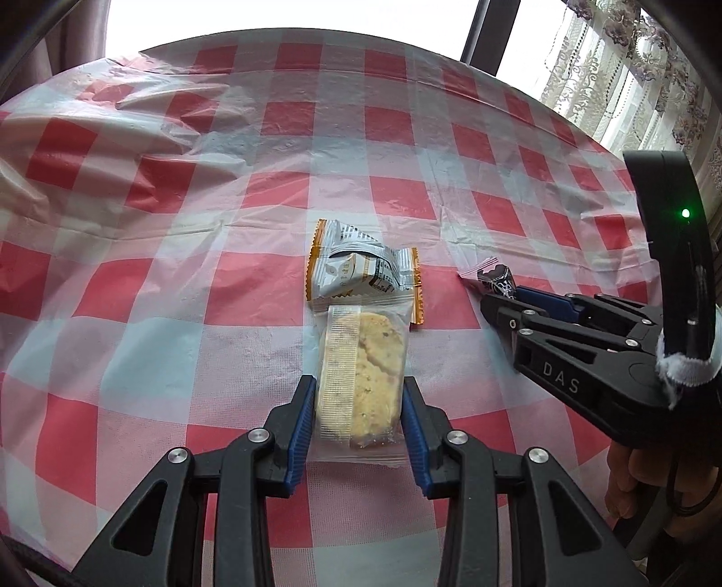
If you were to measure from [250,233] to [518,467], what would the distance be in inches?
7.94

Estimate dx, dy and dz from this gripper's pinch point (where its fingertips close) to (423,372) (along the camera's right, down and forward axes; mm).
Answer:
(36, -2, 15)

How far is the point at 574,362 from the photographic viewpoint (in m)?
0.086

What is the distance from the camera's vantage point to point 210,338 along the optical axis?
0.134 meters

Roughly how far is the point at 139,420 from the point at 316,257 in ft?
0.440

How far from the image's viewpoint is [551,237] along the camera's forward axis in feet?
0.866

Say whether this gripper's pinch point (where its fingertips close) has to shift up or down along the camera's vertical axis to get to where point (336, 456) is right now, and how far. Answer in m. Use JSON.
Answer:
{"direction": "down", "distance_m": 0.027}

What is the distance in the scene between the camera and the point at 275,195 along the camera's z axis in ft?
0.709

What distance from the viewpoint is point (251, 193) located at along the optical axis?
0.702 feet

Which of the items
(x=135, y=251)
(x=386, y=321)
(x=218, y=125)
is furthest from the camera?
(x=218, y=125)

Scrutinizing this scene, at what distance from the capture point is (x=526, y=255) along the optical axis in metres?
0.236

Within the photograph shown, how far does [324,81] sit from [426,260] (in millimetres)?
260

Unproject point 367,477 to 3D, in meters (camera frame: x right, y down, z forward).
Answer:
(0.005, 0.073, 0.109)

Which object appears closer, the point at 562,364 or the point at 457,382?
the point at 562,364

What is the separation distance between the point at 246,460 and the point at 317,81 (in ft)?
1.205

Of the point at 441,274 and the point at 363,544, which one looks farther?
the point at 441,274

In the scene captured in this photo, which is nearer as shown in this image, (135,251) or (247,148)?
(135,251)

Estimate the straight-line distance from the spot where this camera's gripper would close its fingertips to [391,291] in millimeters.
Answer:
55

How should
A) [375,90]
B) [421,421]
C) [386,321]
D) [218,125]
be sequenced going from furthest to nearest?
[375,90]
[218,125]
[386,321]
[421,421]

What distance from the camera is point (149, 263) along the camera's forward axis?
0.505 feet

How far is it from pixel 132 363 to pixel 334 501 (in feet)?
0.410

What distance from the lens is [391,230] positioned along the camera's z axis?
214mm

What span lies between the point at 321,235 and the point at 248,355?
0.084m

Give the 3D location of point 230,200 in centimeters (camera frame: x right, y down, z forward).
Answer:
(-10.6, -9.5, 20.6)

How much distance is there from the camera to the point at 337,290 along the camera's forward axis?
14.9 cm

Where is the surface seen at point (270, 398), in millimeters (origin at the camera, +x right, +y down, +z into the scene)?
(-40, 41, 123)

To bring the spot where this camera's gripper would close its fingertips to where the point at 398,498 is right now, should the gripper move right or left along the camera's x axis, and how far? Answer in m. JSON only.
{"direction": "right", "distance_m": 0.019}
